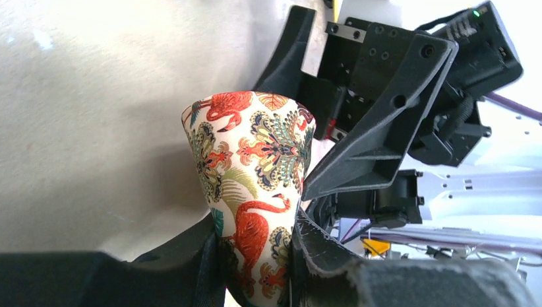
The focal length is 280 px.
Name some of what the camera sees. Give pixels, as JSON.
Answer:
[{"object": "rolled tie", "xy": [256, 145]}]

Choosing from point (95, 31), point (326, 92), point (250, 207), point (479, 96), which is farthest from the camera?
point (479, 96)

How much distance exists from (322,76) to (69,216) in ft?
0.671

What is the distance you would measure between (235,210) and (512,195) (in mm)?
439

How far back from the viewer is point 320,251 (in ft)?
0.257

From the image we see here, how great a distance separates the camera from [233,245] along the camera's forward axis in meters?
0.084

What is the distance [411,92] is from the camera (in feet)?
0.547

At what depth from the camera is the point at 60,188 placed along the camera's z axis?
0.119 meters

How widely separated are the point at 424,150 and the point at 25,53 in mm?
310

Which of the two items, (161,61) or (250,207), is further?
(161,61)

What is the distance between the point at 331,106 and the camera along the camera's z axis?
0.233m

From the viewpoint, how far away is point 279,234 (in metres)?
0.095

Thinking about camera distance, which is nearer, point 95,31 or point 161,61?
point 95,31

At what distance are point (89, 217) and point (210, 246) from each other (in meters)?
0.079

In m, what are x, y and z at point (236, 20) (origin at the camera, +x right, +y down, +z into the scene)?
(-0.030, -0.115, 0.244)

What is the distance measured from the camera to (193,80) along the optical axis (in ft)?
0.638

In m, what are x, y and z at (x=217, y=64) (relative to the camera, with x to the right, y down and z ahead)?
(-0.041, -0.069, 0.220)

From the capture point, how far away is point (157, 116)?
16.7 cm
